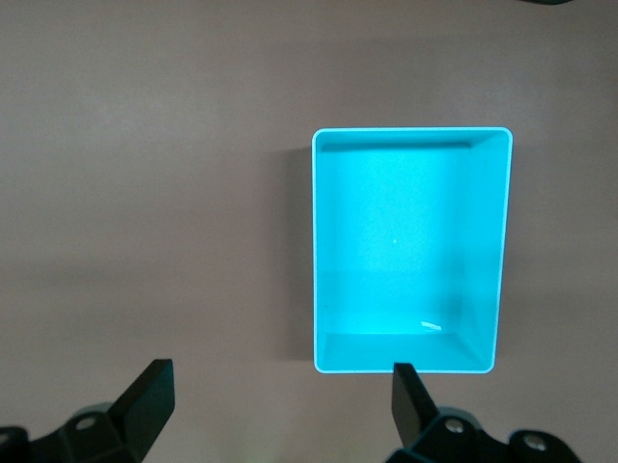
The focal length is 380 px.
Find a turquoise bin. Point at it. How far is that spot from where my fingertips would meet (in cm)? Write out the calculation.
Where the fingertips would meet: pixel (286, 368), depth ≈ 16.4 cm
Turquoise bin: pixel (409, 130), depth ≈ 43.5 cm
Forward = object depth − fingertip depth = 43.5 − 16.4 = 27.1 cm
Right of the fingertips ≈ 12.5 cm
Down from the fingertips ≈ -17.9 cm
Straight-line distance = √(forward² + right² + down²) = √(27.1² + 12.5² + (-17.9)²) = 34.8 cm
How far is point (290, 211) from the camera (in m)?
0.562
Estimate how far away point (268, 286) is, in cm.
58.2
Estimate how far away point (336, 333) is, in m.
0.588
